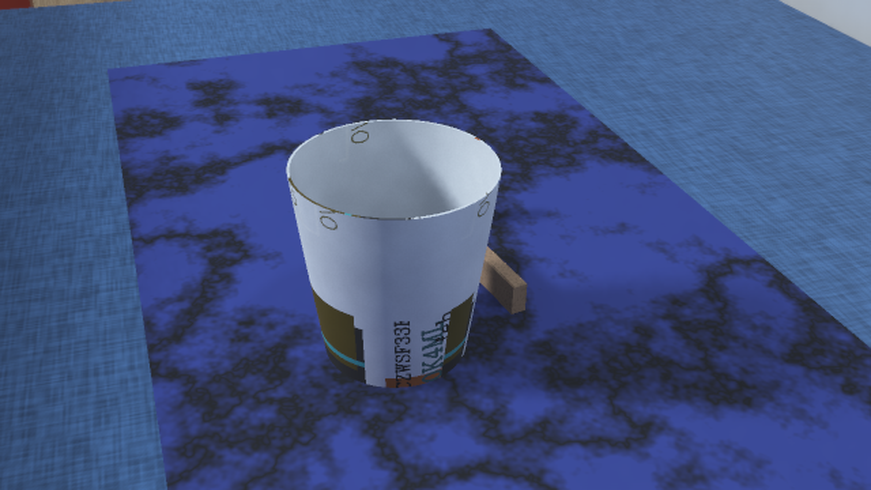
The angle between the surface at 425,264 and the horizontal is 83°.
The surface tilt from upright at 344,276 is 7°.
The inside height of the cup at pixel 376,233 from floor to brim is 3.9 in.
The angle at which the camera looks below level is 33°.
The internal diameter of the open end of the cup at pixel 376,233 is 3.8 in.
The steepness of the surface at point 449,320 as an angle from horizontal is 82°.
